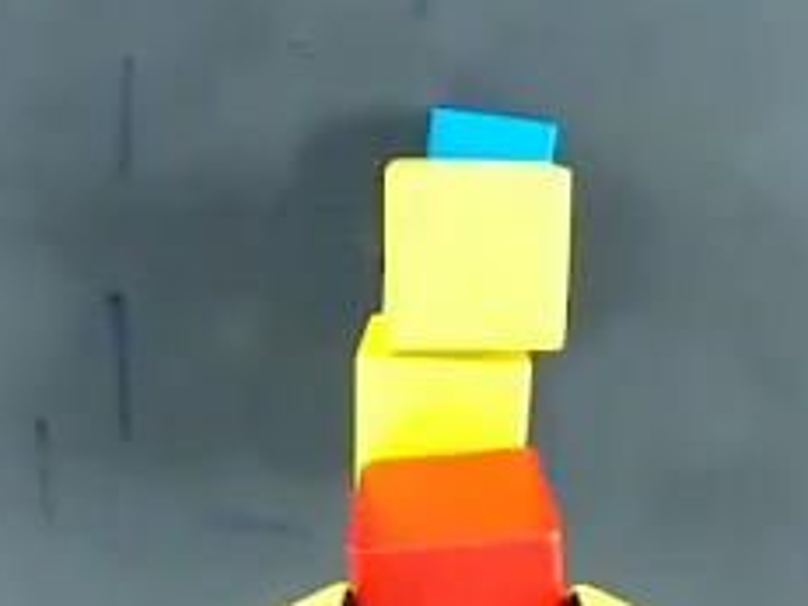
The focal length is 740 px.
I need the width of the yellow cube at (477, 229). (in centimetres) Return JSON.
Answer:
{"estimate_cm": 3.0}
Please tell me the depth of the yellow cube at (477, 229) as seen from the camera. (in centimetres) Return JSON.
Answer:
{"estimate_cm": 11.8}
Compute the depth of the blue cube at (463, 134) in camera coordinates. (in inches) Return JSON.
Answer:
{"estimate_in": 7.6}
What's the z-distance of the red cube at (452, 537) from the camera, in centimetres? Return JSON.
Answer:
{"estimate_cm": 10.1}
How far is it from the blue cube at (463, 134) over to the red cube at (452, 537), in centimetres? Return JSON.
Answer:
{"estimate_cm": 12.2}
